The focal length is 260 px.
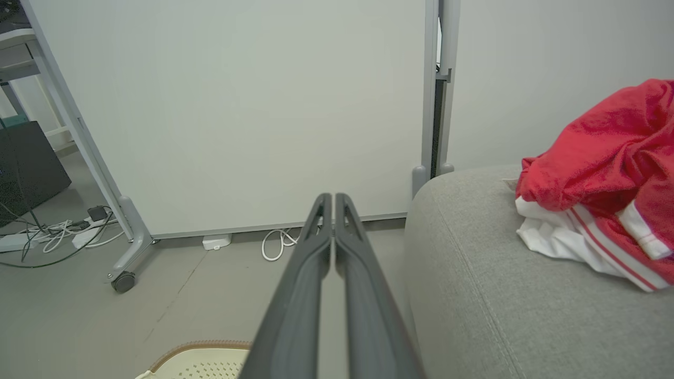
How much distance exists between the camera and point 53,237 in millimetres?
1104

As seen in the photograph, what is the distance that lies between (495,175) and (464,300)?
25.2 cm

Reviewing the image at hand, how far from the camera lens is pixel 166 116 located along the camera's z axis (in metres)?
0.70

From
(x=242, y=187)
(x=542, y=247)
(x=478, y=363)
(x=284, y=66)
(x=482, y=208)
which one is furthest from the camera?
(x=242, y=187)

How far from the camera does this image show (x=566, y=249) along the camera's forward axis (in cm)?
24.8

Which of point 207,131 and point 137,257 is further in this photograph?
point 137,257

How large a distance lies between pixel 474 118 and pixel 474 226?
1.522ft

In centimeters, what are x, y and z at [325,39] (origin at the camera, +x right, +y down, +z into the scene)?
(-2.3, -35.2, 60.4)

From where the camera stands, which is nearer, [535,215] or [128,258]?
[535,215]

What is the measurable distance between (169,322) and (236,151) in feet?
1.61

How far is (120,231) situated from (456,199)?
1.32 m

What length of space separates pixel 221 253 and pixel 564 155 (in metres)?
0.93

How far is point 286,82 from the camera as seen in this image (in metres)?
0.65

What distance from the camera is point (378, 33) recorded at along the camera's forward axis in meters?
0.59

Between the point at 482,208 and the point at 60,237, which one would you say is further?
the point at 60,237

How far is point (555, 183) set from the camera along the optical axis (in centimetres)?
23.9

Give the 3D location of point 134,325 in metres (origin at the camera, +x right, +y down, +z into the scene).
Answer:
(-0.537, 0.366, 0.668)

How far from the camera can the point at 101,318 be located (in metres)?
0.69

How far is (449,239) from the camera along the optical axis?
1.130ft

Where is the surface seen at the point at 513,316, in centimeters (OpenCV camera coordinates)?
(16.2, 11.6, 22.7)

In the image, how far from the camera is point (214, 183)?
79.5cm

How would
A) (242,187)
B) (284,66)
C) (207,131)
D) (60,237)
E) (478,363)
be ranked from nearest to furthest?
(478,363) < (284,66) < (207,131) < (242,187) < (60,237)

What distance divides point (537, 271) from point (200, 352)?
0.52 m
